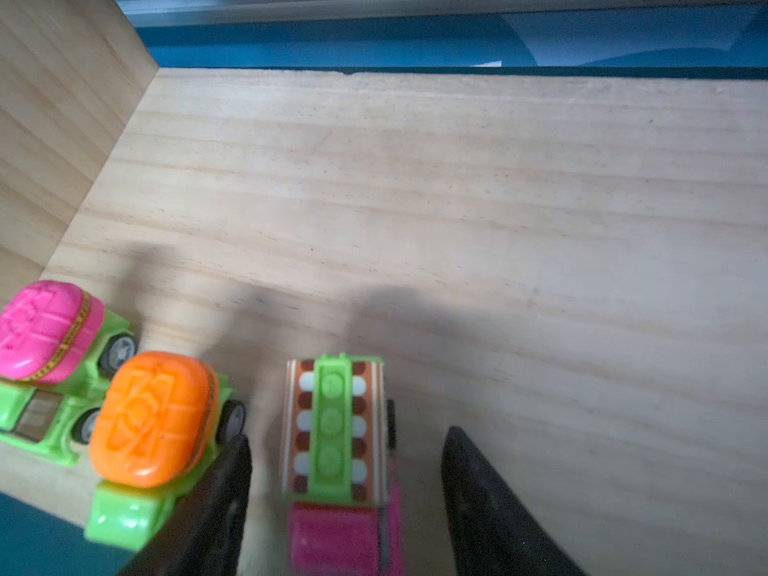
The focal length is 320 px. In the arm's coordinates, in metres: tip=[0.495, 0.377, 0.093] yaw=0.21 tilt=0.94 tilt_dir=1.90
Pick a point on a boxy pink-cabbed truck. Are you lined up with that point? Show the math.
Boxy pink-cabbed truck: at (333, 424)
Where the gripper would land if it went straight down: (335, 448)
Error right in the picture: about 0.003 m
Error up in the picture: about 0.005 m
Picture right, in the arm's axes = (cos(yaw), sin(yaw)) = (cos(0.21), sin(0.21)) = (0.978, 0.208)
Picture up, in the arm's axes = (-sin(yaw), cos(yaw)) = (-0.208, 0.978)
Move = error right * picture right + error up * picture up = 0.003 * (0.978, 0.208) + 0.005 * (-0.208, 0.978) = (0.002, 0.006) m
Target = tip + move = (0.495, 0.377) + (0.002, 0.006) = (0.497, 0.383) m
Distance to move = sqrt(0.002^2 + 0.006^2) = 0.006 m
Lined up (within 0.02 m)? 0.006 < 0.02, so yes
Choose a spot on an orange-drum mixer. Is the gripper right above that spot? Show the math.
Orange-drum mixer: at (150, 416)
Where the gripper would land if it went straight down: (335, 448)
Error right in the picture: about -0.041 m
Error up in the picture: about 0.007 m
Picture right, in the arm's axes = (cos(yaw), sin(yaw)) = (cos(0.21), sin(0.21)) = (0.978, 0.208)
Picture up, in the arm's axes = (-sin(yaw), cos(yaw)) = (-0.208, 0.978)
Move = error right * picture right + error up * picture up = -0.041 * (0.978, 0.208) + 0.007 * (-0.208, 0.978) = (-0.042, -0.002) m
Target = tip + move = (0.495, 0.377) + (-0.042, -0.002) = (0.453, 0.375) m
Distance to move = sqrt((-0.042)^2 + (-0.002)^2) = 0.042 m
Lined up (within 0.02 m)? 0.042 >= 0.02, so no
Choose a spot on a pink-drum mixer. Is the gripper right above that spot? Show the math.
Pink-drum mixer: at (36, 329)
Where the gripper would land if it went straight down: (335, 448)
Error right in the picture: about -0.086 m
Error up in the picture: about 0.030 m
Picture right, in the arm's axes = (cos(yaw), sin(yaw)) = (cos(0.21), sin(0.21)) = (0.978, 0.208)
Picture up, in the arm's axes = (-sin(yaw), cos(yaw)) = (-0.208, 0.978)
Move = error right * picture right + error up * picture up = -0.086 * (0.978, 0.208) + 0.030 * (-0.208, 0.978) = (-0.090, 0.011) m
Target = tip + move = (0.495, 0.377) + (-0.090, 0.011) = (0.405, 0.388) m
Distance to move = sqrt((-0.090)^2 + 0.011^2) = 0.091 m
Lined up (within 0.02 m)? 0.091 >= 0.02, so no
